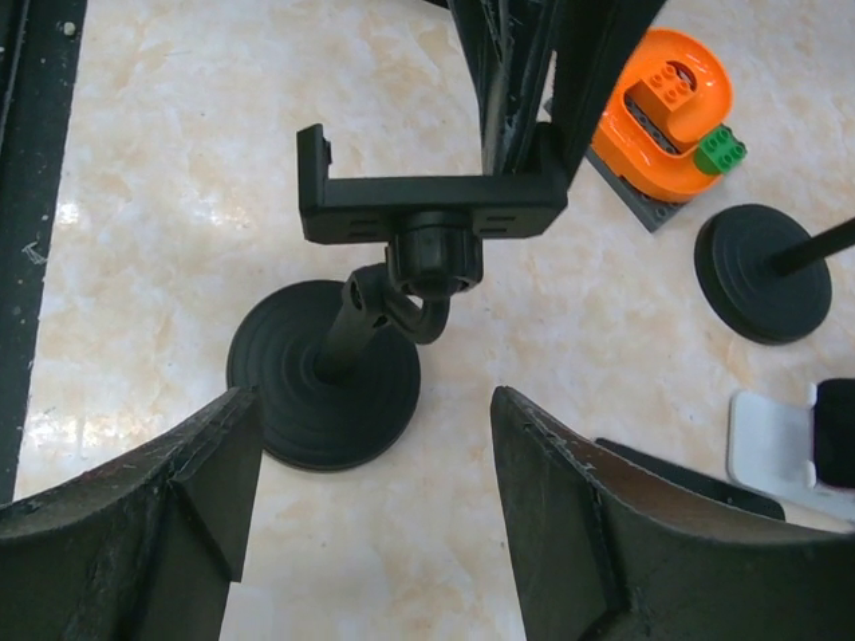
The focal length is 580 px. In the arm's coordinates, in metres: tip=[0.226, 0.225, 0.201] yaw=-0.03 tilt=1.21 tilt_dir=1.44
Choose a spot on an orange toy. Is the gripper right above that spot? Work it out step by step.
Orange toy: at (674, 83)
Going straight down, the gripper lands at: (292, 463)
Gap right in the image ≈ 0.274 m
Gap up in the image ≈ 0.287 m
Image right, in the arm's axes = (cos(yaw), sin(yaw)) = (cos(-0.03), sin(-0.03)) = (1.000, -0.030)
Image up, in the arm's axes = (-sin(yaw), cos(yaw)) = (0.030, 1.000)
Move = gap right · image right + gap up · image up = 0.274 · (1.000, -0.030) + 0.287 · (0.030, 1.000) = (0.283, 0.279) m
New position = tip + move = (0.226, 0.225) + (0.283, 0.279) = (0.509, 0.504) m
Length of the move = √(0.283² + 0.279²) = 0.397 m
Lined up (within 0.02 m)? 0.397 ≥ 0.02, so no
